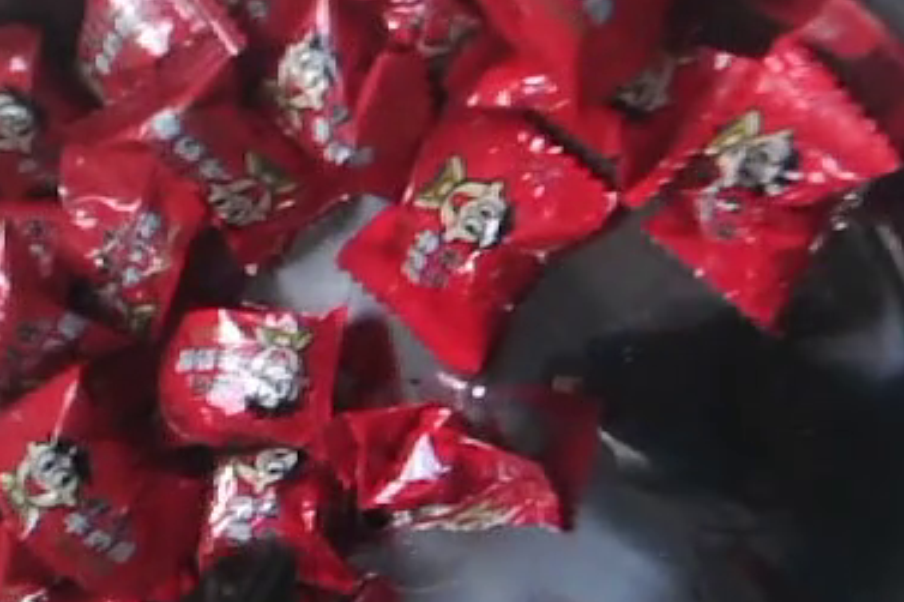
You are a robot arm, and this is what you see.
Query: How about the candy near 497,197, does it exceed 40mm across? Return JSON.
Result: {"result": false}
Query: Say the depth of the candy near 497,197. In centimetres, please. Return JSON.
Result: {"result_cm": 19.0}
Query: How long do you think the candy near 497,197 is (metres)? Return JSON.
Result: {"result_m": 0.039}
